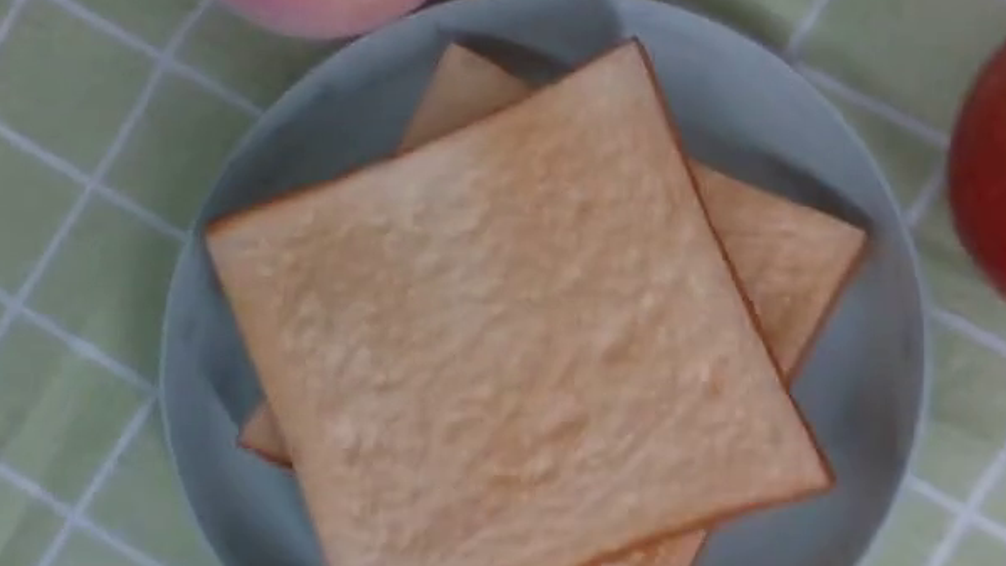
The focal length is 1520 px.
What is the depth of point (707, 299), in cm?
34.8
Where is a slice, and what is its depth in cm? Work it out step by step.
Location: (539, 417)
Edge pixels: (290, 454), (728, 265)
Size in the image = √((728 − 290)² + (454 − 265)²) = 477 px
Physical size ≈ 11.1 cm
Distance = focal length × physical size ÷ size in the image = 1520 × 11.1 ÷ 477 = 35.4 cm
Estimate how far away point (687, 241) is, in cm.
35.0
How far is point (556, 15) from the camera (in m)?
0.388
